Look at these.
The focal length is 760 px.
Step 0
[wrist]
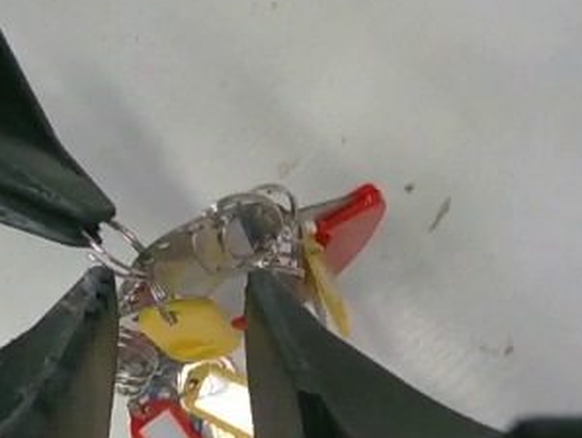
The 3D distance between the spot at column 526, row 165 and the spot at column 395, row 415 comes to 0.25m.
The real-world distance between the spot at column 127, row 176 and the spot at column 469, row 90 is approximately 0.16m.
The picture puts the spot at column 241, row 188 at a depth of 0.34m.
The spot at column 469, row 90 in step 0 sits 0.32m from the camera.
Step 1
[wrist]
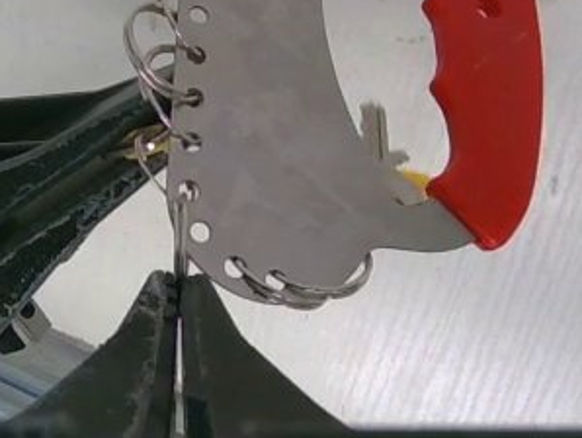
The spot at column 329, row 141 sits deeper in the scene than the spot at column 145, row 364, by 0.08m.
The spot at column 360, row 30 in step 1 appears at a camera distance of 0.29m.
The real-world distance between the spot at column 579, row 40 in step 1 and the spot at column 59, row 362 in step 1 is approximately 0.32m.
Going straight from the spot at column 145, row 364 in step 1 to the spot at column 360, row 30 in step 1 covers 0.22m.
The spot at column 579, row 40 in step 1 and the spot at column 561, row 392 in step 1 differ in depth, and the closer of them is the spot at column 579, row 40 in step 1.
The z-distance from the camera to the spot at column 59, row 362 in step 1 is 0.44m.
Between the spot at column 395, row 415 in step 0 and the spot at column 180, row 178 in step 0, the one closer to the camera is the spot at column 395, row 415 in step 0.
